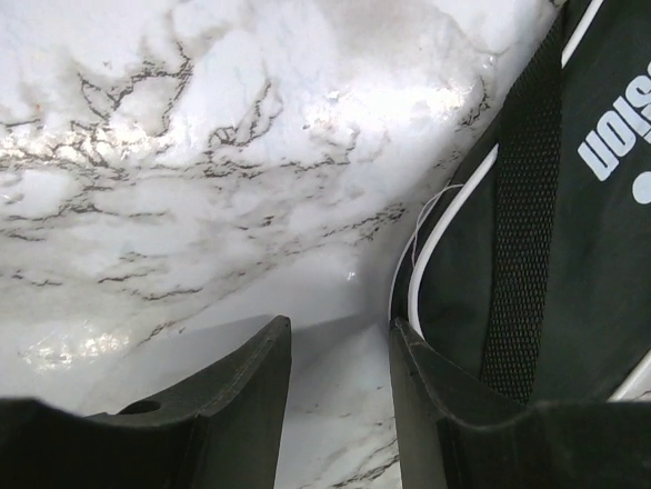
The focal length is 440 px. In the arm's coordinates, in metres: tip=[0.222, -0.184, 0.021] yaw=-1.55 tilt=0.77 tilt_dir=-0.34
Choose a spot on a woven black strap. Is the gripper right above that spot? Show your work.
Woven black strap: pixel (529, 141)
Going straight down, the gripper lands at: (332, 319)
Error right in the image ≈ 0.062 m
Error up in the image ≈ 0.062 m
Image right, in the arm's axes = (cos(yaw), sin(yaw)) = (cos(-1.55), sin(-1.55)) = (0.021, -1.000)
Image up, in the arm's axes = (-sin(yaw), cos(yaw)) = (1.000, 0.021)
Move = error right × image right + error up × image up = 0.062 × (0.021, -1.000) + 0.062 × (1.000, 0.021) = (0.063, -0.061) m
Goal = tip + move = (0.222, -0.184) + (0.063, -0.061) = (0.285, -0.245) m
Distance to move = √(0.063² + (-0.061)²) = 0.088 m
Lined up (within 0.02 m)? 0.088 ≥ 0.02, so no
